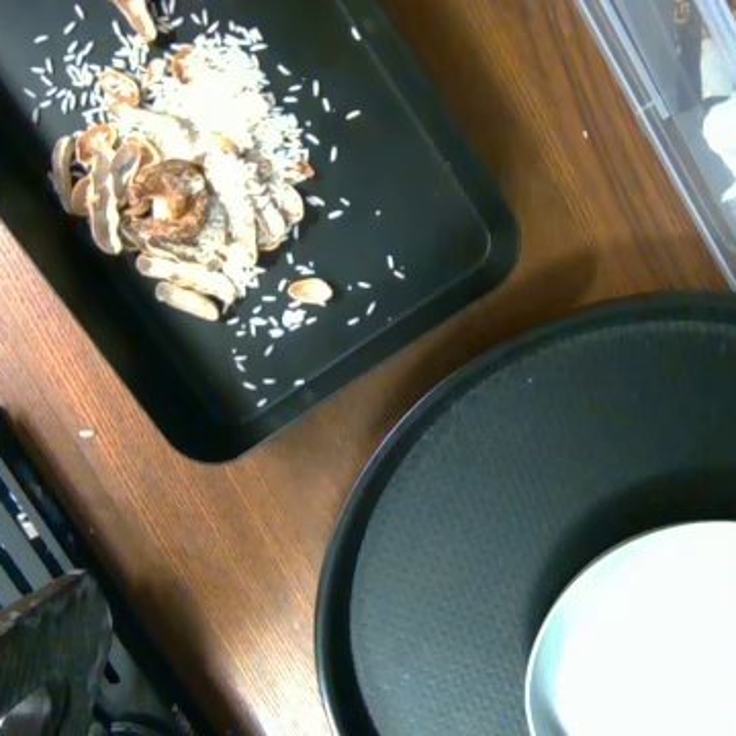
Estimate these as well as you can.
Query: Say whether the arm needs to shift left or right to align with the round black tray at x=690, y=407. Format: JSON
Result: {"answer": "right"}
